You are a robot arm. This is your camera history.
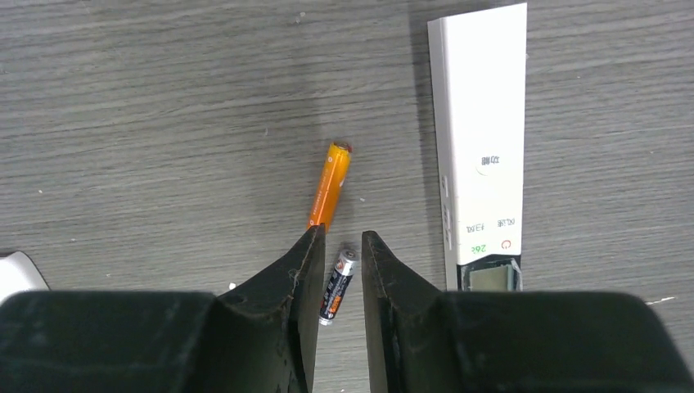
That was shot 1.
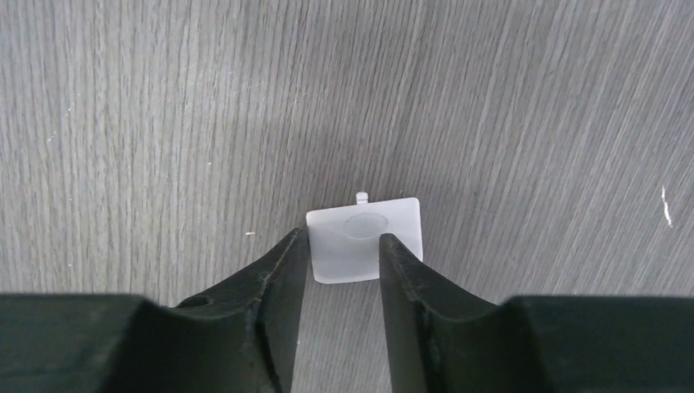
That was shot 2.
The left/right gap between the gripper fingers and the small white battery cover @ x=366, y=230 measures 0.4 inches right.
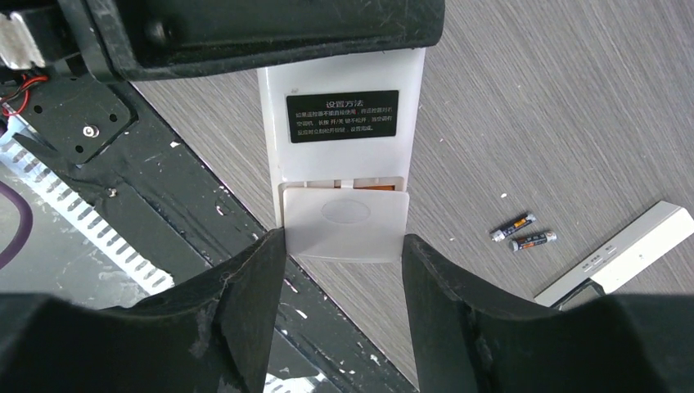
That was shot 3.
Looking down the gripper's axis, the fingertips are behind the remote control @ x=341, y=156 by 0.4 inches.
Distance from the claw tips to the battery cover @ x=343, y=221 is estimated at 0.4 inches.
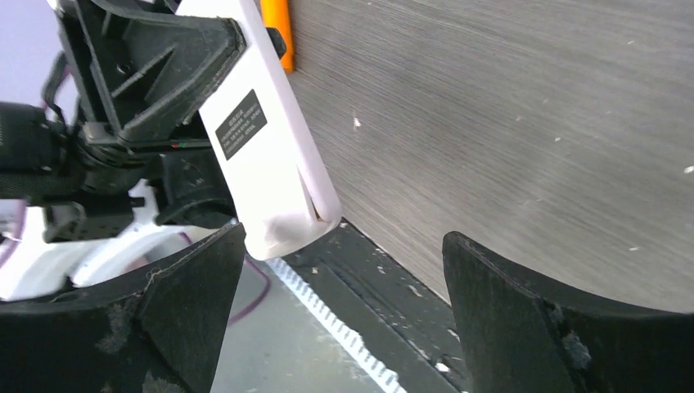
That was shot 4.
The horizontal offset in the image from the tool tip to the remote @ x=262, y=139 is 1.4 inches left.
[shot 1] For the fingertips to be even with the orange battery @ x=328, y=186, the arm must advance 0.8 inches.
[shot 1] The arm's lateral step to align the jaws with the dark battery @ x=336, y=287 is 0.1 inches left.
